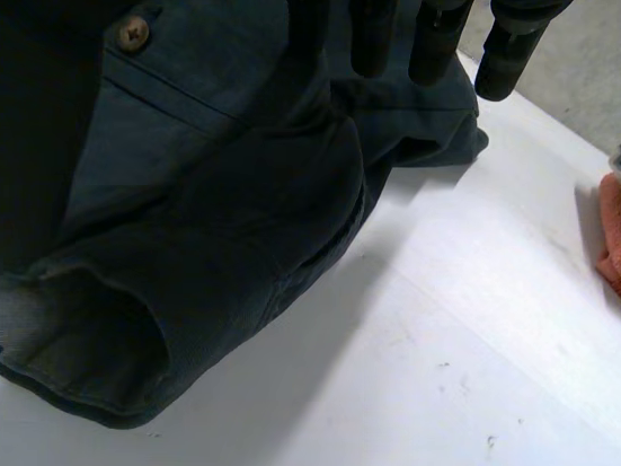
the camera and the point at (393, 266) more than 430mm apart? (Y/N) N
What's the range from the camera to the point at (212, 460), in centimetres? approx. 13cm
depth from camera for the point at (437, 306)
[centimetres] approx. 23cm
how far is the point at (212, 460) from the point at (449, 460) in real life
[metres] approx. 0.09m
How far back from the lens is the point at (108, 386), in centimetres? approx. 13cm
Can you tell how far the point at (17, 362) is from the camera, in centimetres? approx. 13cm
